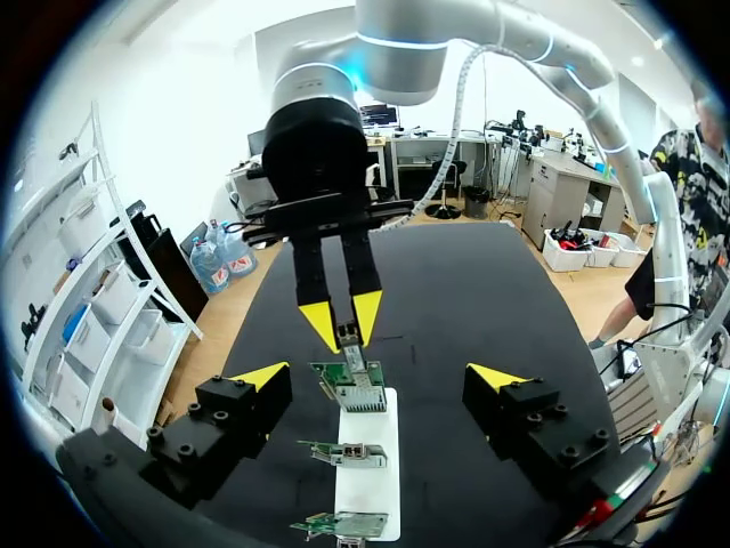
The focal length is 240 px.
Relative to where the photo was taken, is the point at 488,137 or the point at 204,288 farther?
the point at 488,137

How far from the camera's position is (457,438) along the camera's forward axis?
0.256 meters

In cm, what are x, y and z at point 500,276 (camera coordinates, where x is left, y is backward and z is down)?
(-27.2, -47.7, -0.5)

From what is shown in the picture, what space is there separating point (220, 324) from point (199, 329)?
17.8 centimetres

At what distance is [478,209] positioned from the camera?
2.135m

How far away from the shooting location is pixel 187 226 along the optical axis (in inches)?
68.21

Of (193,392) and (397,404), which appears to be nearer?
(397,404)

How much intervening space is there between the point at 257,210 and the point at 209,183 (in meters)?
0.748

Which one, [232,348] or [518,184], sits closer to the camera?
[232,348]

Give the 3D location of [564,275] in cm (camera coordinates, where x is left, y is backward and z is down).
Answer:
(-146.8, -145.4, -2.6)

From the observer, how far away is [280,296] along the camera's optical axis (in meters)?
0.505

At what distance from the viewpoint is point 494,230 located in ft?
2.021

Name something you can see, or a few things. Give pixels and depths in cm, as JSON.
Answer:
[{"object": "network port", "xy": [363, 397], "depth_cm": 24.9}]

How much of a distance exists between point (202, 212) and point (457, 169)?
8.239 ft

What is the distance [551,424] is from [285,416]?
353 mm

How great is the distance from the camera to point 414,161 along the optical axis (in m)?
2.484

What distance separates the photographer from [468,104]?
82.77 inches

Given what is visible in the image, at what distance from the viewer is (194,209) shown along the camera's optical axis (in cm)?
179.5
